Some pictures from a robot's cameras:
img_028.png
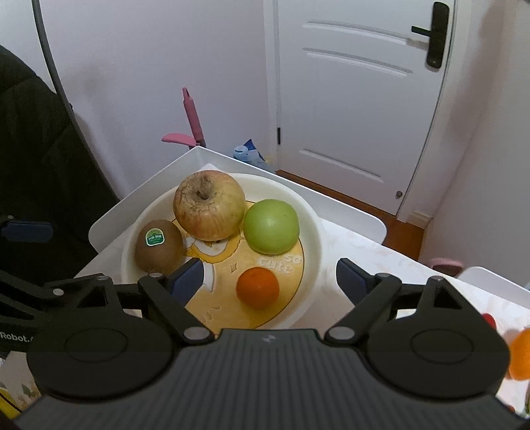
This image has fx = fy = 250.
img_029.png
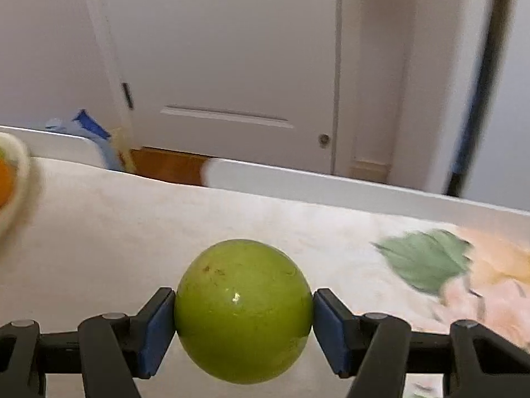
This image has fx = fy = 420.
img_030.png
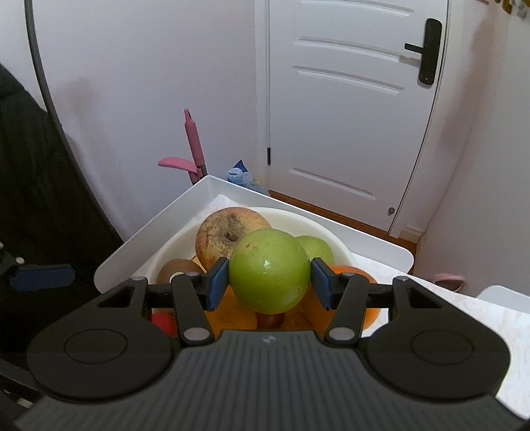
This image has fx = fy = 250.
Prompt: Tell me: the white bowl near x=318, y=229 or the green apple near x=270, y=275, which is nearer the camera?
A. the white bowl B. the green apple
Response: B.

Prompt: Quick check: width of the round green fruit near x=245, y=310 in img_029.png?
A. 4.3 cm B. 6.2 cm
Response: A.

